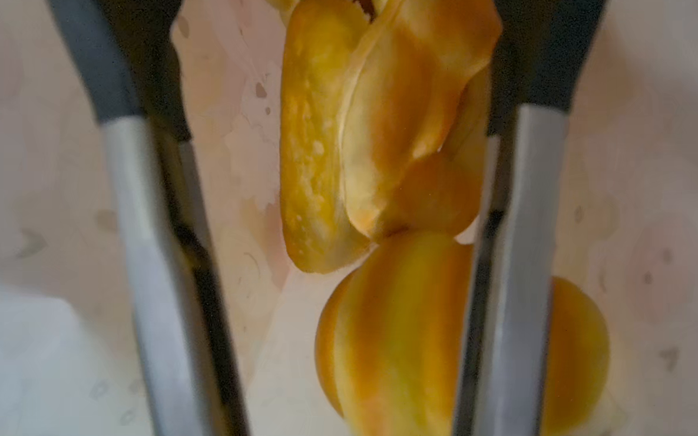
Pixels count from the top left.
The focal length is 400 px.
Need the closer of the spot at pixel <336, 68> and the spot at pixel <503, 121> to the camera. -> The spot at pixel <503, 121>.
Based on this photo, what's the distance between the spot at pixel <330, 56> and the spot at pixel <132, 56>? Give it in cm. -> Roughly 6.9 centimetres.
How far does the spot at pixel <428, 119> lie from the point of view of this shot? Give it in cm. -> Roughly 11.6 centimetres.
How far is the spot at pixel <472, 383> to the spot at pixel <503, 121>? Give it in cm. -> Roughly 4.2 centimetres.
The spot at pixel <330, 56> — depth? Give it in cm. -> Roughly 12.3 centimetres.
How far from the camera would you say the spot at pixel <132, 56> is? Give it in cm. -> Roughly 6.4 centimetres.
